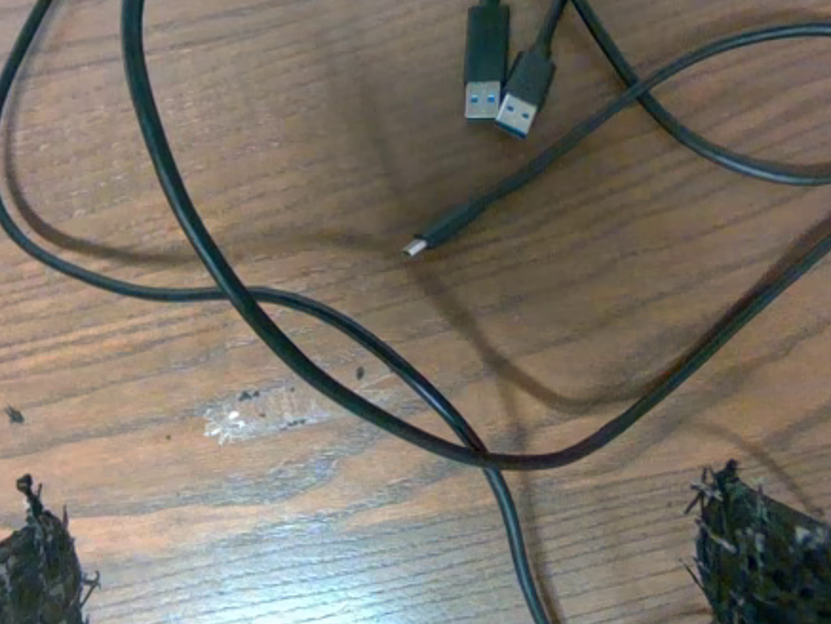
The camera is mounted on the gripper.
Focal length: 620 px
In which direction and by how much should the end effector translate sideways to align with the USB plug at x=483, y=75, in centimeters? Return JSON. Count right as positive.
Answer: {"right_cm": 4.0}
find the forward offset of the USB plug at x=483, y=75 from the fingertips along the approach axis
(in centimeters) Return JSON.
Answer: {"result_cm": 17.3}
Looking through the gripper camera, what's the vertical distance between the gripper's aim line and the USB plug at x=483, y=75, in centimeters? Return JSON. Count down as positive.
Answer: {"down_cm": -6.3}
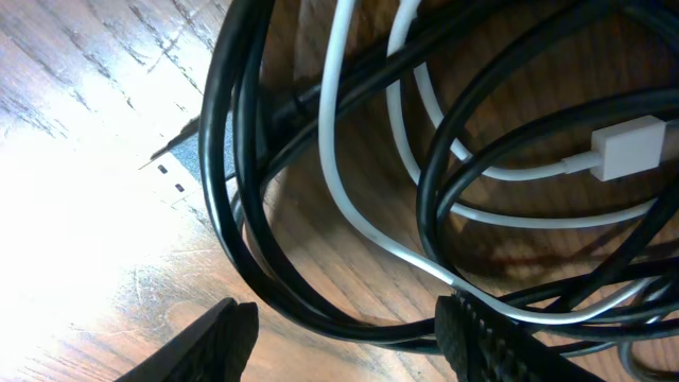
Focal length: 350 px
In which direction and by how much should the end effector translate sideways to align with the white plug at x=628, y=142, in centimeters? Return JSON. Positive means right.
Answer: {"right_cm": 7.3}
find the forward offset of the white plug at x=628, y=142 from the fingertips along the approach axis
(in centimeters) Return JSON.
Answer: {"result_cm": 1.2}
Looking through the gripper camera, what's the vertical distance between the gripper's aim line and the white plug at x=628, y=142, in centimeters? Return JSON. Positive means down.
Answer: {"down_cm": -4.6}
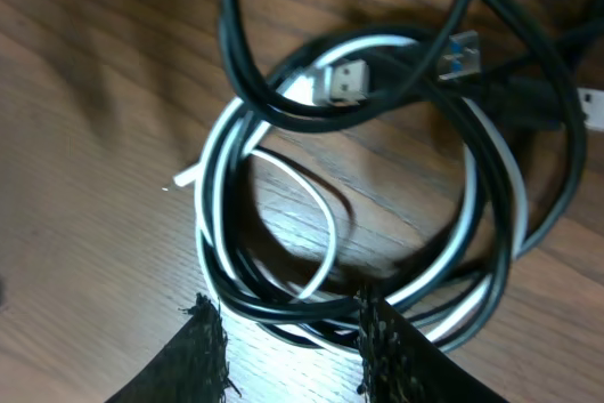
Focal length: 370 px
In which direction and by how much should the end effector translate sideways to align with the white plug at x=597, y=99, in centimeters? Return JSON. Count right as positive.
Answer: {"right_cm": 10.3}
find the forward offset of the white plug at x=597, y=99 from the fingertips along the approach axis
(in centimeters) Return JSON.
Answer: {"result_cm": 5.1}
Looking through the gripper camera, what's the vertical distance between the gripper's aim line and the white plug at x=597, y=99, in centimeters? Return JSON. Use signs: + is down.
Answer: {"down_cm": -5.0}
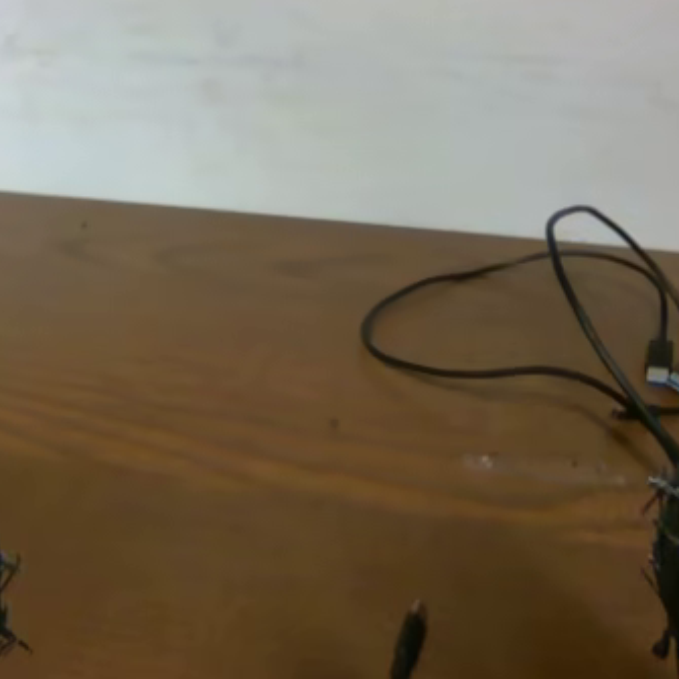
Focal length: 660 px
In which direction and by how much should the end effector translate sideways to align with the small plug at x=659, y=345, in centimeters? Return JSON. Count right as positive.
Answer: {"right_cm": 23.4}
find the forward offset of the small plug at x=659, y=345 from the fingertips along the approach axis
(in centimeters) Return JSON.
Answer: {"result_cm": 32.8}
